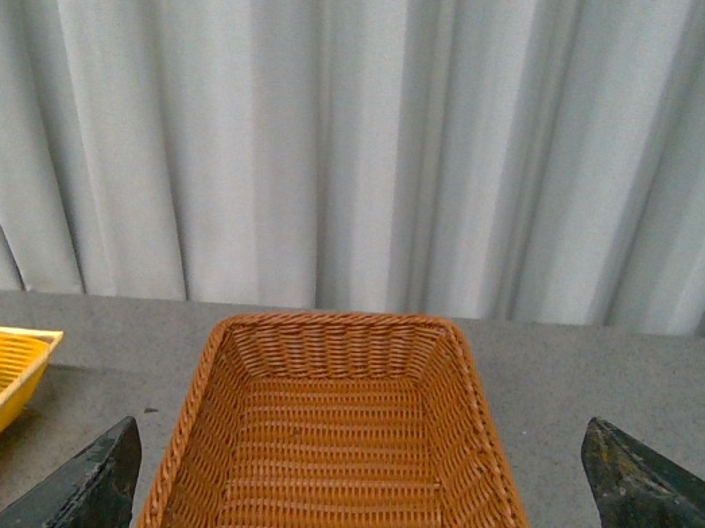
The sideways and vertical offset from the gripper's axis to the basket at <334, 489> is 14 millimetres to the right and 268 millimetres down.
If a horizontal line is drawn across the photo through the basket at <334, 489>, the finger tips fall above it.
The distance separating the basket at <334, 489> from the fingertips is 349 millimetres.
